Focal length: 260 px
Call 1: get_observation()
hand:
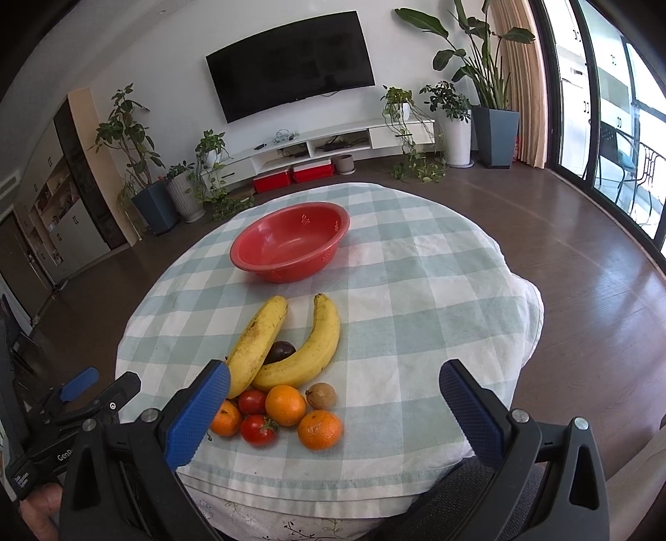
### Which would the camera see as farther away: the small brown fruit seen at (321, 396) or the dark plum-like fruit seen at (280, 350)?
Looks like the dark plum-like fruit.

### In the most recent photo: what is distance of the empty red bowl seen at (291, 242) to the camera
46.3 cm.

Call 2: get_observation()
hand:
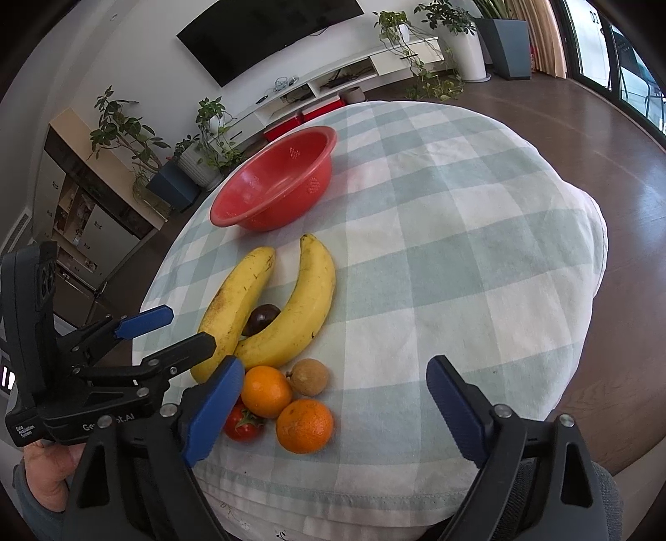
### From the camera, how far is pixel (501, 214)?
That's 17.1 cm.

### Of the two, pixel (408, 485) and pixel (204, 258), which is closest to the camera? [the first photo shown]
Pixel (408, 485) is closer to the camera.

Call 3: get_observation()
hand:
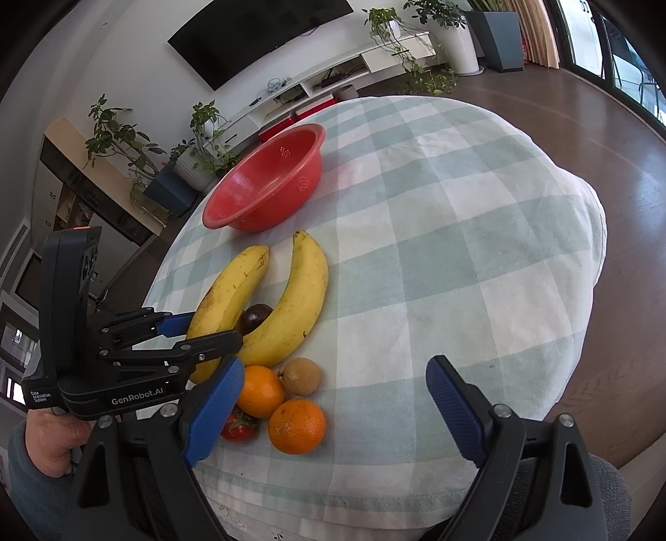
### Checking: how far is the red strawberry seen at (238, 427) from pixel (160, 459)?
They're about 13.0 cm apart.

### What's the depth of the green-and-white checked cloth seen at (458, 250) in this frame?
Approximately 16.8 cm.

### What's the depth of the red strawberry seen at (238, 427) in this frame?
Roughly 15.9 cm.

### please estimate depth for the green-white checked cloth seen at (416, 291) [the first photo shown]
It's roughly 31.0 cm from the lens.

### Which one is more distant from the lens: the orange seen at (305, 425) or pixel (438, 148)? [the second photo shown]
That would be pixel (438, 148).

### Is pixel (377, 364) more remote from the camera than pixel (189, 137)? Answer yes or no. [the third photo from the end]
No

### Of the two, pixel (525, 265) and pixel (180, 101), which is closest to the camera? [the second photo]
Pixel (525, 265), by the look of it.

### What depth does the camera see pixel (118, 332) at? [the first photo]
Somewhere near 127.3 cm.

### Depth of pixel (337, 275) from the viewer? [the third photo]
The depth is 21.4 cm.

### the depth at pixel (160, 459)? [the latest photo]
4.5 cm from the camera.

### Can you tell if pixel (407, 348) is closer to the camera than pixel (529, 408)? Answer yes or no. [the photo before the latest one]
No

